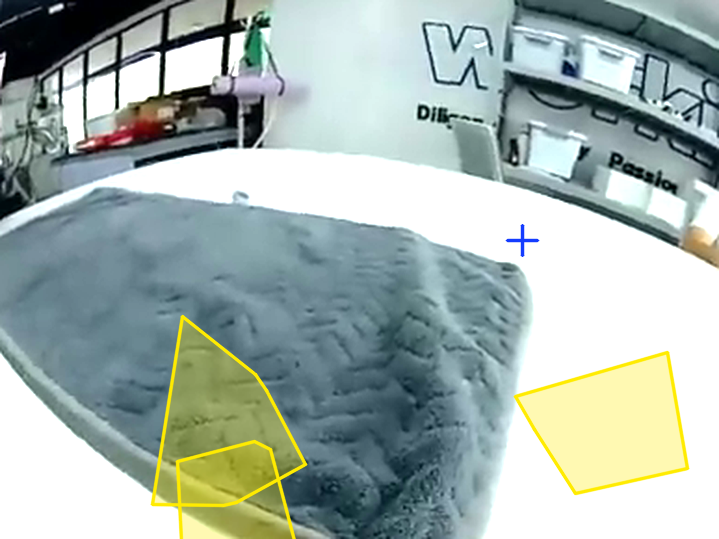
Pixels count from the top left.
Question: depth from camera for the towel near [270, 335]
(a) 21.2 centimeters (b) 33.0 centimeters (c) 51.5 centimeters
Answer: (a)

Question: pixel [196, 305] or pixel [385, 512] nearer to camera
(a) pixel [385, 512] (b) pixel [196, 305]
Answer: (a)

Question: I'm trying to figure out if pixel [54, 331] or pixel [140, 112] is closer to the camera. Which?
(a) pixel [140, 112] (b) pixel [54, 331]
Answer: (b)

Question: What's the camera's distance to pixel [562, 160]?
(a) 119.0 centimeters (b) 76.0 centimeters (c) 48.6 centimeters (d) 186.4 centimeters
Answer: (d)

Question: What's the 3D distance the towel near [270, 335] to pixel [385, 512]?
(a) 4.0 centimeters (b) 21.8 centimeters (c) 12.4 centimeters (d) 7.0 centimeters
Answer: (c)

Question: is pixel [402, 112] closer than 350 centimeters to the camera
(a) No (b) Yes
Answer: (b)

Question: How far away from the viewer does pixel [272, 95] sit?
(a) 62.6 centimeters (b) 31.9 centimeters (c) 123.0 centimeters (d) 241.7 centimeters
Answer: (d)

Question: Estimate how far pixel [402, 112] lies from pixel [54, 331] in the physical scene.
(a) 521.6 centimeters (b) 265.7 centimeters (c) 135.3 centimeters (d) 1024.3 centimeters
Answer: (b)

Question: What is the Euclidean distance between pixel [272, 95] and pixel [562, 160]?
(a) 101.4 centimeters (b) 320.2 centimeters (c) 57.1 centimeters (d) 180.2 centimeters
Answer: (d)

